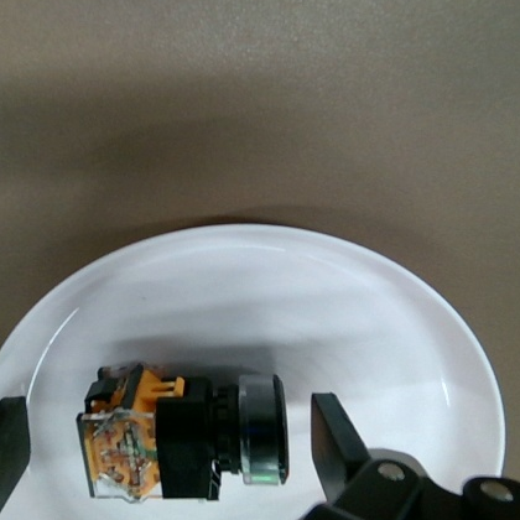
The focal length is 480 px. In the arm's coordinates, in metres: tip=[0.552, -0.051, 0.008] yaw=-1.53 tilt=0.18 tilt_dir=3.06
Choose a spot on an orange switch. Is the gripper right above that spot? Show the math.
Orange switch: pixel (180, 435)
Where the gripper would land: (169, 402)
Offset right in the image ≈ 0.005 m
Offset up in the image ≈ -0.002 m
Image right, in the arm's axes = (cos(yaw), sin(yaw)) = (cos(-1.53), sin(-1.53)) = (0.041, -0.999)
Image up, in the arm's axes = (-sin(yaw), cos(yaw)) = (0.999, 0.041)
Move = offset right × image right + offset up × image up = 0.005 × (0.041, -0.999) + (-0.002) × (0.999, 0.041) = (-0.002, -0.005) m
New position = tip + move = (0.552, -0.051) + (-0.002, -0.005) = (0.550, -0.056) m
Distance to move = √((-0.002)² + (-0.005)²) = 0.005 m
Lined up (within 0.02 m)? 0.005 < 0.02, so yes
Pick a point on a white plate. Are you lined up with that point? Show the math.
White plate: pixel (297, 289)
Where the gripper would land: (169, 402)
Offset right in the image ≈ 0.045 m
Offset up in the image ≈ 0.036 m
Image right, in the arm's axes = (cos(yaw), sin(yaw)) = (cos(-1.53), sin(-1.53)) = (0.041, -0.999)
Image up, in the arm's axes = (-sin(yaw), cos(yaw)) = (0.999, 0.041)
Move = offset right × image right + offset up × image up = 0.045 × (0.041, -0.999) + 0.036 × (0.999, 0.041) = (0.038, -0.043) m
New position = tip + move = (0.552, -0.051) + (0.038, -0.043) = (0.590, -0.094) m
Distance to move = √(0.038² + (-0.043)²) = 0.057 m
Lined up (within 0.02 m)? 0.057 ≥ 0.02, so no
